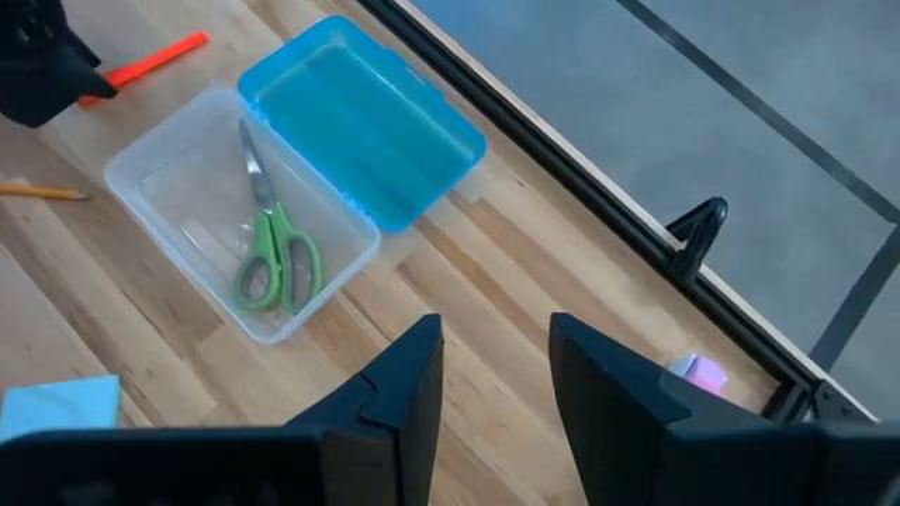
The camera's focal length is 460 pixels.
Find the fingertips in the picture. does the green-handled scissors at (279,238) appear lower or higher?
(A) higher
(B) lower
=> (A) higher
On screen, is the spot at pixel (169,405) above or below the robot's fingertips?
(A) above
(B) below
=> (B) below
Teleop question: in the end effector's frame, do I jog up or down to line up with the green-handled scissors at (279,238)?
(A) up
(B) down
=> (B) down
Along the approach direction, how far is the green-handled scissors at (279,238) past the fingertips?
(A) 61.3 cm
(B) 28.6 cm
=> (B) 28.6 cm
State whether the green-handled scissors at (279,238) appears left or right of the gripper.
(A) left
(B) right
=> (A) left
